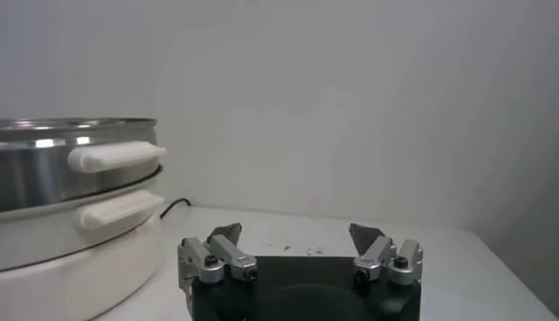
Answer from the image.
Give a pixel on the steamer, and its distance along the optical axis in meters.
(70, 166), 0.275 m
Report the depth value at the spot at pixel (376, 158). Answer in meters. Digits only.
0.586
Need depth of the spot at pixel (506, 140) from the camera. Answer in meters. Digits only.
0.526
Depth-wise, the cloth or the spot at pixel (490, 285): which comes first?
not in view
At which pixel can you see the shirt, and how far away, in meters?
can't see any shirt
